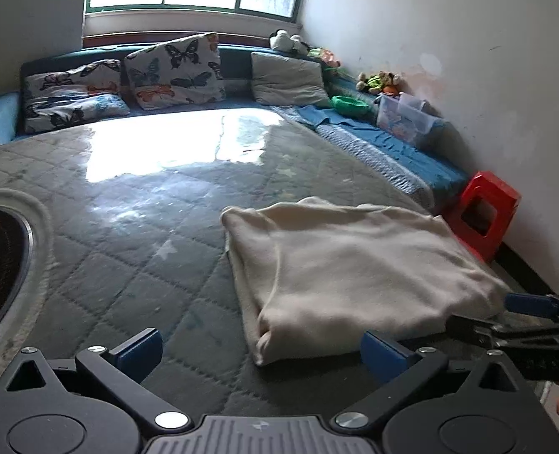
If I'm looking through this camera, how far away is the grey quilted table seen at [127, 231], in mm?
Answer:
Approximately 257 mm
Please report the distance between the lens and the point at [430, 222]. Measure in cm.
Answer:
Approximately 34.1 cm
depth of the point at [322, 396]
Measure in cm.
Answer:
Approximately 17.2 cm
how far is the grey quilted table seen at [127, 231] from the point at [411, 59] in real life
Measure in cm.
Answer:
Approximately 224.5 cm
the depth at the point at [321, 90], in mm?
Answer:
Approximately 2126 mm
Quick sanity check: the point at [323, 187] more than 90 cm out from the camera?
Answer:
No
